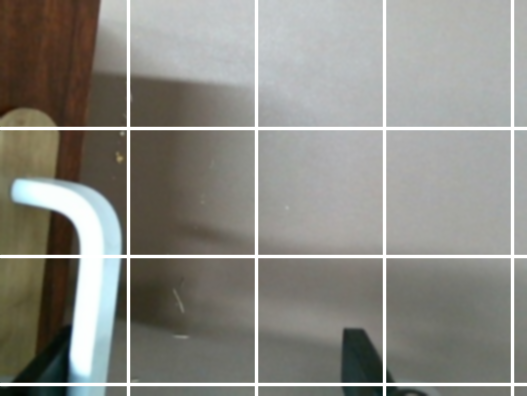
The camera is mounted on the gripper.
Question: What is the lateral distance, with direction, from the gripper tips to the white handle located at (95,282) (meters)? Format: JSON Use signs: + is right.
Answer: {"right_m": -0.03}

